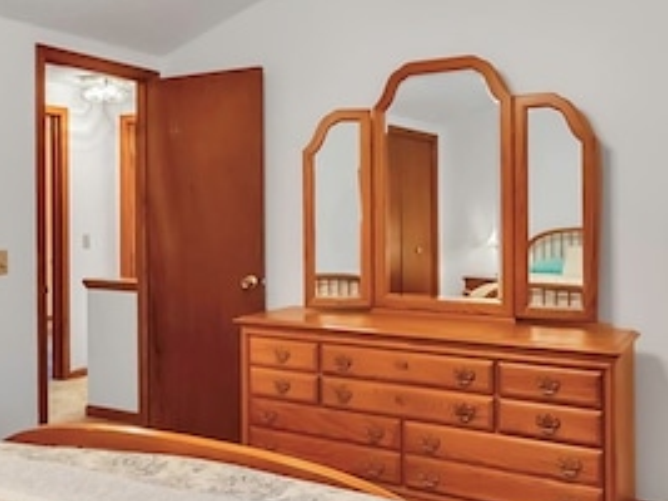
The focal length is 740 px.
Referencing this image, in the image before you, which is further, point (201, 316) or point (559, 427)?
point (201, 316)

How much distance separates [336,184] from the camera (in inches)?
134

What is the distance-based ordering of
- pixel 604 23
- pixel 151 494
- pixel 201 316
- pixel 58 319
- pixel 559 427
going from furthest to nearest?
1. pixel 58 319
2. pixel 201 316
3. pixel 604 23
4. pixel 559 427
5. pixel 151 494

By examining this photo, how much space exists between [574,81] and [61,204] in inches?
151

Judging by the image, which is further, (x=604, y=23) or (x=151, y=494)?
(x=604, y=23)

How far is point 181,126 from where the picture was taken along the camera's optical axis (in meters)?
3.85

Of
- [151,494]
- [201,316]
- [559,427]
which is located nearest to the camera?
[151,494]

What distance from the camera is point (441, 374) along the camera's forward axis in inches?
105

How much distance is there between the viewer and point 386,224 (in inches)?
130

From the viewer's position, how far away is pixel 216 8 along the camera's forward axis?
3.60 m

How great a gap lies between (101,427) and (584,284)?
1993 mm

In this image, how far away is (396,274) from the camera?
3.28m

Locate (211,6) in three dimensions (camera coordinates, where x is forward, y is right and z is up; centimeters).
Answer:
(355, -61, 120)

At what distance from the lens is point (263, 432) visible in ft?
9.97

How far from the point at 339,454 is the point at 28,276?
1.59 metres

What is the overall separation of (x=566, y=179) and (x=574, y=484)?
1.16m

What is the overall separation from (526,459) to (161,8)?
2507 millimetres

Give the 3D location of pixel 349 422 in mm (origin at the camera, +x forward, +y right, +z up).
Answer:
(2850, 50, -652)

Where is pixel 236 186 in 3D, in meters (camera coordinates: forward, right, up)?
(3.70, -0.50, 0.33)

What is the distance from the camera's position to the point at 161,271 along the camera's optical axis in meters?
3.92

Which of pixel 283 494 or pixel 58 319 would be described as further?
pixel 58 319

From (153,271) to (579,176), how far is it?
2206 millimetres

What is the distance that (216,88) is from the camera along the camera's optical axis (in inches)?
146
